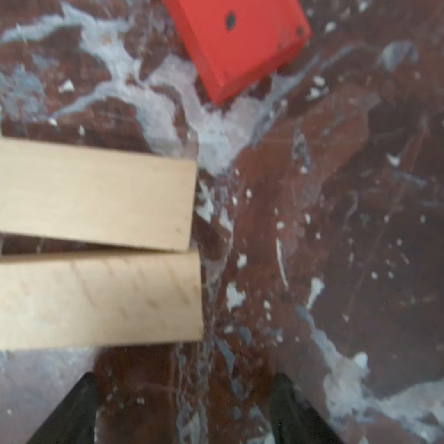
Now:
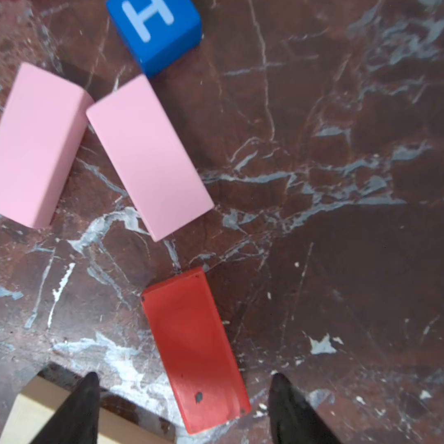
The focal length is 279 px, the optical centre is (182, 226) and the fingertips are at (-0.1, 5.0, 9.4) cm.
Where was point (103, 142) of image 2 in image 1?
out of view
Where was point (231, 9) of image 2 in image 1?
out of view
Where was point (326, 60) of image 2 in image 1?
out of view
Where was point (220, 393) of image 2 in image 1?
[264, 11]
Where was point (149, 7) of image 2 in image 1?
out of view
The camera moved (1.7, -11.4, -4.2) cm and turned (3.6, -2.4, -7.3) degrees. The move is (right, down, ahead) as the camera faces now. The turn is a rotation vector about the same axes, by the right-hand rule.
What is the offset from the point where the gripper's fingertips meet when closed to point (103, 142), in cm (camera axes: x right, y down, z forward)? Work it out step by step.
In image 1: out of view, so can't triangulate
Depth by eye: about 11.7 cm
Right of the camera: about -3.3 cm
Down from the camera: about -3.3 cm
From the fingertips = (right, down, depth) - fingertips = (-3.3, -3.3, 11.7) - (-0.1, 5.0, 9.4) = (-3.2, -8.3, 2.3) cm
Would the fingertips close on that exact spot? no
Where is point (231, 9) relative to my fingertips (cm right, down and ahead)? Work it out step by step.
In image 1: out of view, so can't triangulate
Depth by eye: about 12.8 cm
Right of the camera: about 2.3 cm
Down from the camera: about -9.4 cm
From the fingertips = (right, down, depth) - fingertips = (2.3, -9.4, 12.8) - (-0.1, 5.0, 9.4) = (2.4, -14.4, 3.4) cm
Would the fingertips close on that exact spot? no
